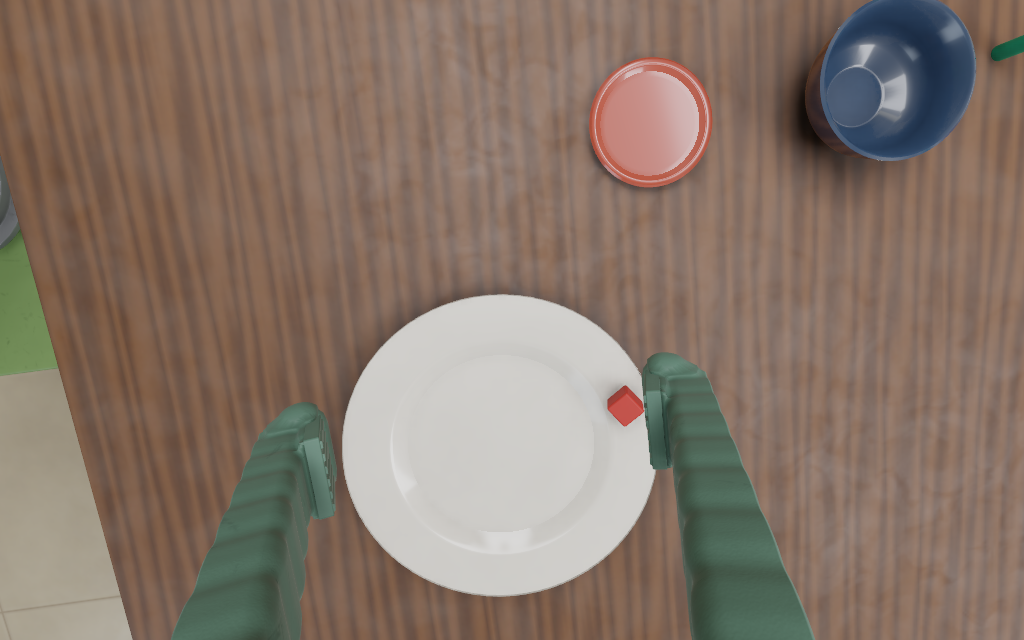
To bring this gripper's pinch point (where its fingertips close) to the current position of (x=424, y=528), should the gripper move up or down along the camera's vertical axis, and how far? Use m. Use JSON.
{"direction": "down", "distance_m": 0.130}

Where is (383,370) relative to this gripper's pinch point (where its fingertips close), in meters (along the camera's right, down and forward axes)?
(-0.092, -0.005, 0.165)

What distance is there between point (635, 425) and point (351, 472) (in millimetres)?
237

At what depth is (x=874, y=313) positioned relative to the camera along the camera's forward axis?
417 mm

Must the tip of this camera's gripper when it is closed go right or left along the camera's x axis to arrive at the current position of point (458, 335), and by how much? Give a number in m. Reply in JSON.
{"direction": "left", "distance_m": 0.032}

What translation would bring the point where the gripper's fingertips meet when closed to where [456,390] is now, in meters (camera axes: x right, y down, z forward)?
(-0.036, 0.013, 0.182)

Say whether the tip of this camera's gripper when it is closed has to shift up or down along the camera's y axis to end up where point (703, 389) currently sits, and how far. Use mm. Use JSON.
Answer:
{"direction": "up", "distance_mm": 19}

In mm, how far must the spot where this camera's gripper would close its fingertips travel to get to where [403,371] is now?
184

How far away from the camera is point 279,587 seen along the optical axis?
0.370 ft

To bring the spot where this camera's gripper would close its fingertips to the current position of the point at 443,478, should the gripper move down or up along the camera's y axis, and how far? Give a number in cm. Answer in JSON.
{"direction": "down", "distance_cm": 9.0}

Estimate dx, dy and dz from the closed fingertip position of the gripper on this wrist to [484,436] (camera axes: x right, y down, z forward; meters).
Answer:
(-0.013, 0.053, 0.188)

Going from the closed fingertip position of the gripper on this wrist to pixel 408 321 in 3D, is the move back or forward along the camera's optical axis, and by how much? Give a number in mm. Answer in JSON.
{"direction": "forward", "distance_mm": 177}

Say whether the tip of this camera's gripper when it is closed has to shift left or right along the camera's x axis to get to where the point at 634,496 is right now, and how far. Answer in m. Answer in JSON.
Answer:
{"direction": "right", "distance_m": 0.114}

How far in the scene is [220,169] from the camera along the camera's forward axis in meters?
0.39

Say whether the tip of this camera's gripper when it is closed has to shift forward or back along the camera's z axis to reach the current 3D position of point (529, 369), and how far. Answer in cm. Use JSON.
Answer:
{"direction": "forward", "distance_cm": 18.1}

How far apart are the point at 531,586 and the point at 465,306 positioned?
24.8cm

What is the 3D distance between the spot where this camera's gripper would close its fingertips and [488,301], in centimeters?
17.0

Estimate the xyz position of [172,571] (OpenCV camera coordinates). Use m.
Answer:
(-0.297, 0.220, 0.432)

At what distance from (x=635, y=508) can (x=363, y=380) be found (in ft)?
0.82

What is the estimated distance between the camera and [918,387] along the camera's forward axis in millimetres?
428
